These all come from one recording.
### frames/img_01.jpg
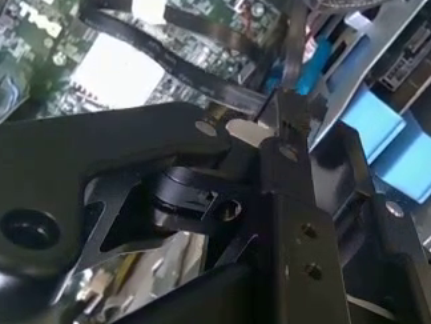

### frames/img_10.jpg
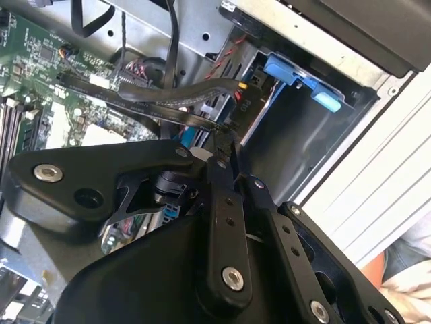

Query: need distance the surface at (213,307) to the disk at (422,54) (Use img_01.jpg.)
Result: 153 millimetres
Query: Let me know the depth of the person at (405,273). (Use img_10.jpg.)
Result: It's about 617 millimetres away.
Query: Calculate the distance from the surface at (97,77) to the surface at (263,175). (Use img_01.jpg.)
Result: My estimate is 253 millimetres.
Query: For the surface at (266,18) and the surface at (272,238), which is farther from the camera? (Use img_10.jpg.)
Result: That would be the surface at (266,18).
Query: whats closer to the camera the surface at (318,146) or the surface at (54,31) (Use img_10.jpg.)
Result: The surface at (318,146) is nearer.
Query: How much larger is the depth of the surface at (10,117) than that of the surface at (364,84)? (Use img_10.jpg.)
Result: Around 148 millimetres, I think.
